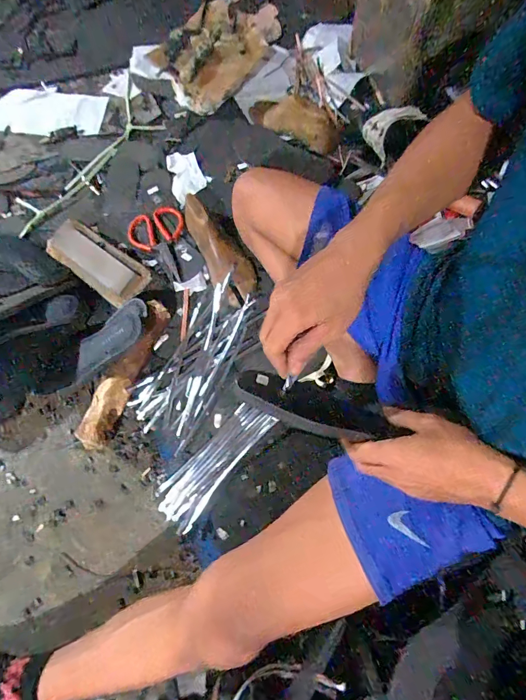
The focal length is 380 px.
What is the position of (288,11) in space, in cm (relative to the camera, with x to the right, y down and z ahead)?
(6.8, -90.0, 99.9)

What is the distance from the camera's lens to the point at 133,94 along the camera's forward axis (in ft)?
3.055

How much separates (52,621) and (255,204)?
2.280ft

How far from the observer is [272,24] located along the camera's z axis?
100.3 cm

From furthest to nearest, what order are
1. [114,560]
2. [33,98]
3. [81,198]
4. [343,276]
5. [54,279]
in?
1. [33,98]
2. [81,198]
3. [54,279]
4. [114,560]
5. [343,276]

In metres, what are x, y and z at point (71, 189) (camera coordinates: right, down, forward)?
(-0.432, -0.362, 0.852)

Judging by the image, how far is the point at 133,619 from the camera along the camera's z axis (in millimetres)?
490

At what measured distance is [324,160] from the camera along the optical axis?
814 millimetres

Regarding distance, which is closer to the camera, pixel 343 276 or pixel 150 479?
pixel 343 276

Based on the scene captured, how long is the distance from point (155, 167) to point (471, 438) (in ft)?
2.772

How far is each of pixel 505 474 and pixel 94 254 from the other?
699mm

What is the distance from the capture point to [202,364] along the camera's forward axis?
2.218 feet

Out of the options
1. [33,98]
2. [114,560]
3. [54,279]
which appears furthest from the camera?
[33,98]

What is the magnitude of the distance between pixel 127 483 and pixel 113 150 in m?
0.744

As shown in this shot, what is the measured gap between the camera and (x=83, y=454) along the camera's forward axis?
0.661 meters

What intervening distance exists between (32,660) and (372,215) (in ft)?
2.295

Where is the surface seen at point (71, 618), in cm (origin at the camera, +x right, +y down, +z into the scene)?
(-28.5, 40.0, 56.8)

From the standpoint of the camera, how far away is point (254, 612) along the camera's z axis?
0.427m

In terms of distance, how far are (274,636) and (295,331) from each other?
0.337 meters

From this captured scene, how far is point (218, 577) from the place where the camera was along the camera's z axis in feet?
1.505

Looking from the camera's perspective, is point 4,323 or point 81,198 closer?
point 4,323

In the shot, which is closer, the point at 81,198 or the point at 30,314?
the point at 30,314

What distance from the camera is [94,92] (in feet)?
3.148
